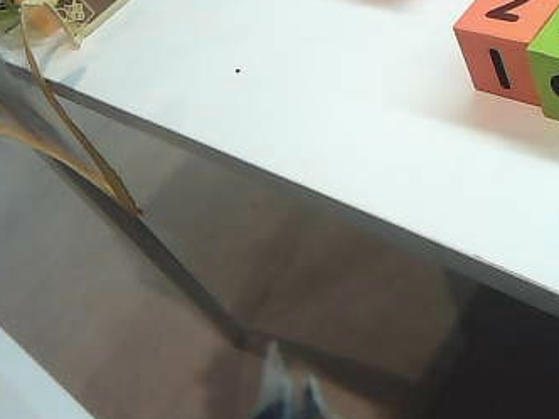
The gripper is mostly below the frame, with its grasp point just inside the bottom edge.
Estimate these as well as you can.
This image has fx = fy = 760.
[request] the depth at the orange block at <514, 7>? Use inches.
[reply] 16.2 inches
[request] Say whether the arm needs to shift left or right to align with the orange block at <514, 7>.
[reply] Right
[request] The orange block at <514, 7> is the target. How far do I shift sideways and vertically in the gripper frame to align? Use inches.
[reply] 3.3 inches to the right / 3.5 inches down
